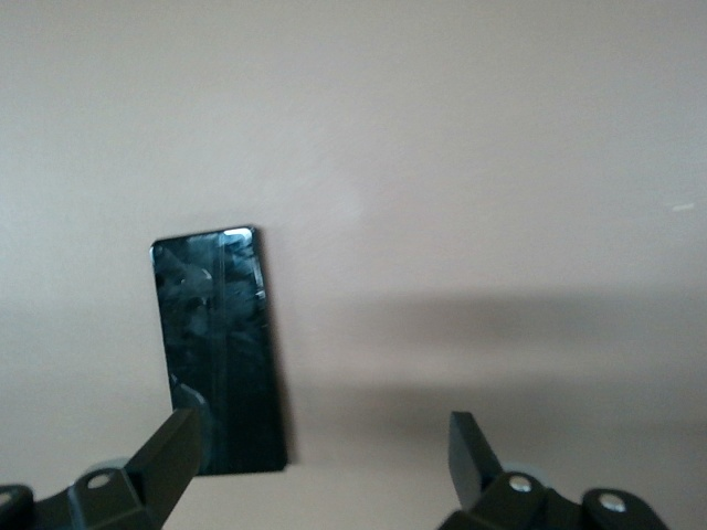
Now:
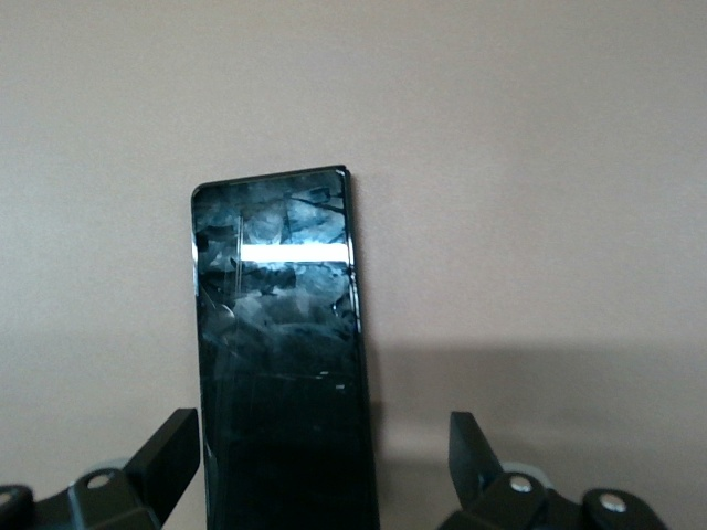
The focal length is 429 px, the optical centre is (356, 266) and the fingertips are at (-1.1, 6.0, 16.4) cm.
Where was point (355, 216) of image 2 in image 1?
[263, 255]
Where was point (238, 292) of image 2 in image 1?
[187, 312]
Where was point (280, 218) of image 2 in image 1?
[210, 262]
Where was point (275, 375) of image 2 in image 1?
[215, 365]
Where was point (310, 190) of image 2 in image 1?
[231, 242]
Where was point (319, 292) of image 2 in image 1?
[239, 310]
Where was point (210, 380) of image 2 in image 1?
[174, 370]
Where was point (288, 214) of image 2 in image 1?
[216, 259]
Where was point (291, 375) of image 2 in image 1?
[225, 364]
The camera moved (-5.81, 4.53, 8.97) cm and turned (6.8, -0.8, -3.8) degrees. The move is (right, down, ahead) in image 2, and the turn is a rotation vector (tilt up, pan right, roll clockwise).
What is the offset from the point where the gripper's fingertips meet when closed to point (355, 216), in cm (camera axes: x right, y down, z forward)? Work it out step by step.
Match in image 1: (263, 255)
Lens distortion: small
Corrected for the turn = (263, 255) rotated by (-6.8, 0.8, 3.8) degrees = (268, 300)
Disparity in x = 268 - 355 = -87 px
Pixels from centre = 268 - 356 = -88 px
Depth = (focal length * move right - pixels from centre * move ahead) / disparity = (429 * (-5.81) - (-88) * 8.97) / (-87) = (-2492.49 - (-789.36)) / (-87) = -1703.13 / (-87) = 19.6 cm
Right of the camera = (x - centre x) * depth / focal length = (355 - 356) * 19.6 / 429 = 0.0 cm
Down from the camera = (y - centre y) * depth / focal length = (216 - 266) * 19.6 / 429 = -2.3 cm
Offset = (right, down, depth) - fingertips = (0.0, -2.3, 19.6) - (-1.1, 6.0, 16.4) = (1.1, -8.3, 3.2) cm
Would the fingertips close on that exact spot? no
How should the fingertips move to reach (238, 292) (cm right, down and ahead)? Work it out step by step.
Match in image 1: (187, 312)
Lens distortion: small
Corrected for the turn = (187, 312) rotated by (-6.8, 0.8, 3.8) degrees = (186, 353)
Disparity in y = 353 - 292 = 61 px
Pixels from centre = 353 - 266 = 87 px
Depth = (focal length * move down - pixels from centre * move ahead) / disparity = (429 * 4.53 - 87 * 8.97) / 61 = (1943.37 - 780.39) / 61 = 1162.98 / 61 = 19.1 cm
Right of the camera = (x - centre x) * depth / focal length = (238 - 356) * 19.1 / 429 = -5.3 cm
Down from the camera = (y - centre y) * depth / focal length = (292 - 266) * 19.1 / 429 = 1.2 cm
Offset = (right, down, depth) - fingertips = (-5.3, 1.2, 19.1) - (-1.1, 6.0, 16.4) = (-4.2, -4.8, 2.7) cm
Would the fingertips close on that exact spot? no
